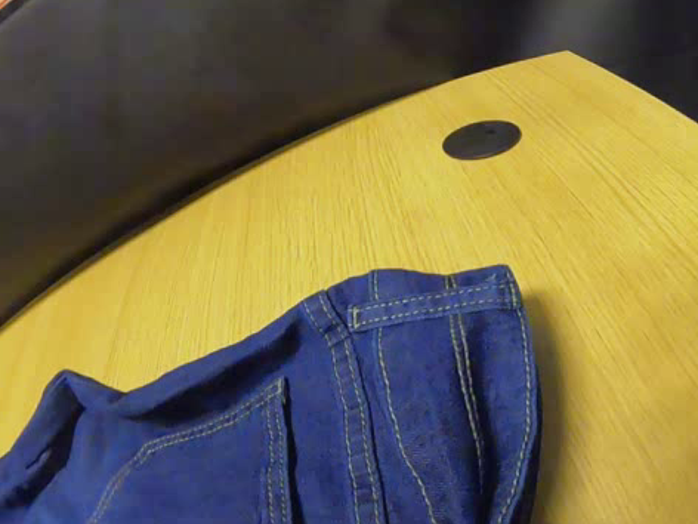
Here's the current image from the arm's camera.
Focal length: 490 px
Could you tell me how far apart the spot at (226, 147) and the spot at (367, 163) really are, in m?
It comes to 0.154 m.
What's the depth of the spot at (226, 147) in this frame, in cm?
42.3 cm.
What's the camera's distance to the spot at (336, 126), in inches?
Roughly 16.7 in from the viewpoint.
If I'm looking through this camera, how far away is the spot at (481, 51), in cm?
39.8 cm, roughly.
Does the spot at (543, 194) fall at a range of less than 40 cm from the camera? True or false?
True.
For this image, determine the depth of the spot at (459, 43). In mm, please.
390 mm, roughly.
